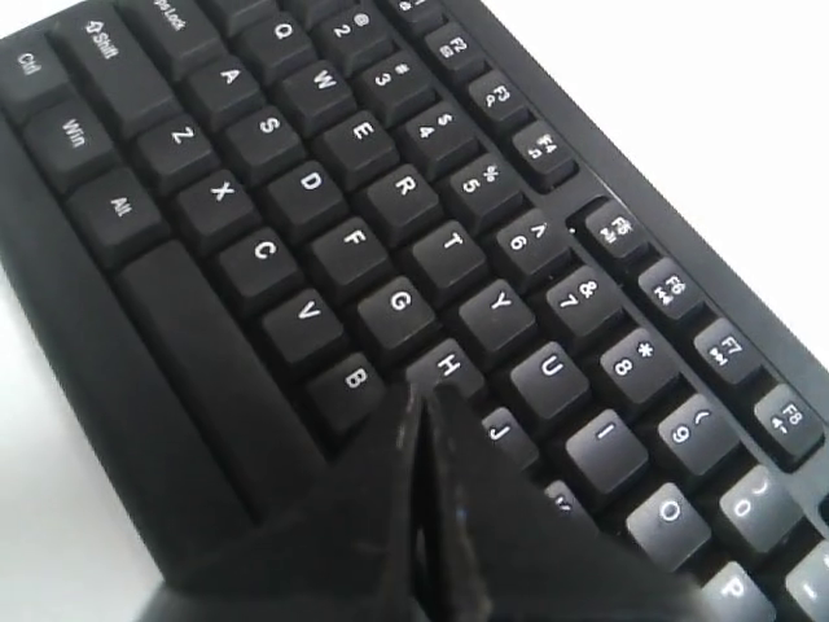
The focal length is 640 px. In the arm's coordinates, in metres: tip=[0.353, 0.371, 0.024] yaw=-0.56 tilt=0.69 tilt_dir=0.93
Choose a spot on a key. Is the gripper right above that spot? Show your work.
Key: pixel (119, 220)
Spot straight below the gripper: (413, 467)
Offset right in the image ~ -0.070 m
Offset up in the image ~ 0.054 m
Image right, in the arm's axes = (cos(yaw), sin(yaw)) = (cos(-0.56), sin(-0.56)) = (0.847, -0.531)
Image up, in the arm's axes = (-sin(yaw), cos(yaw)) = (0.531, 0.847)
Move = offset right * image right + offset up * image up = -0.070 * (0.847, -0.531) + 0.054 * (0.531, 0.847) = (-0.031, 0.083) m
Target = tip + move = (0.353, 0.371) + (-0.031, 0.083) = (0.322, 0.454) m
Distance to move = sqrt((-0.031)**2 + 0.083**2) = 0.089 m
Lined up (within 0.02 m)? 0.089 >= 0.02, so no
